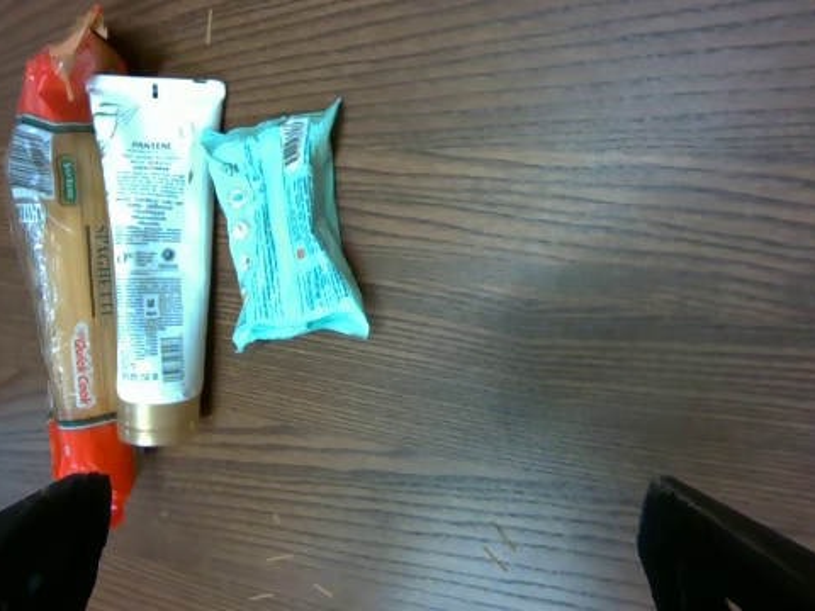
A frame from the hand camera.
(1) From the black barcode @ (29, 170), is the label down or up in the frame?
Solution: Down.
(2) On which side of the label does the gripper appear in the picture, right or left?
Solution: Right.
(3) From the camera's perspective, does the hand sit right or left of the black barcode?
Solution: Right.
